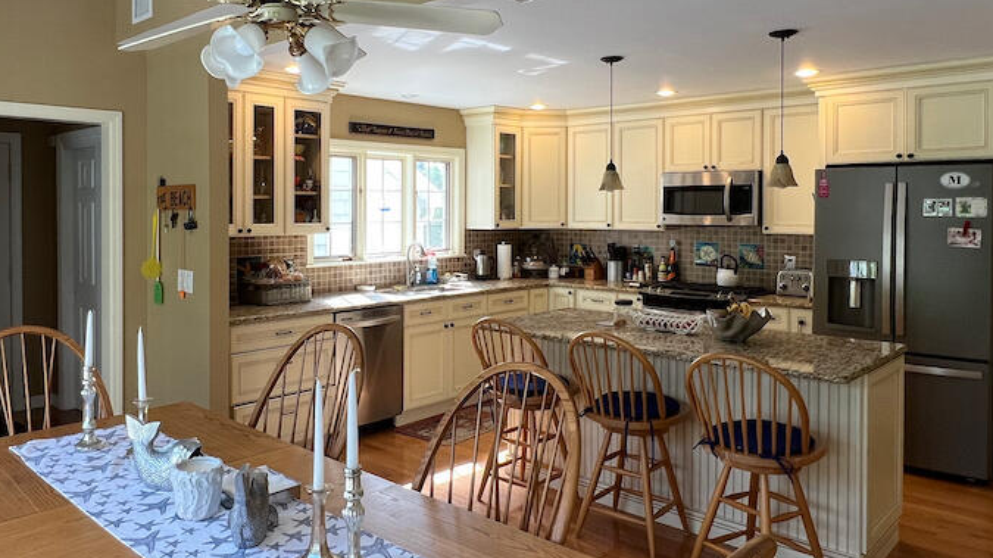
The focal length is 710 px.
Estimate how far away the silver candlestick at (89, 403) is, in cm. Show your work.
Edge pixels: (88, 357), (87, 449)
Physical span: about 30.7 cm
Apparent span = sqrt((88 - 87)^2 + (449 - 357)^2) = 92 px
Depth = focal length * physical span / apparent span = 710 * 30.7 / 92 = 236.9 cm
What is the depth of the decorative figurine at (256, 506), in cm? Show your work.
Edge pixels: (248, 464), (248, 549)
Physical span: about 20.4 cm
Apparent span = 549 - 464 = 85 px
Depth = focal length * physical span / apparent span = 710 * 20.4 / 85 = 170.4 cm
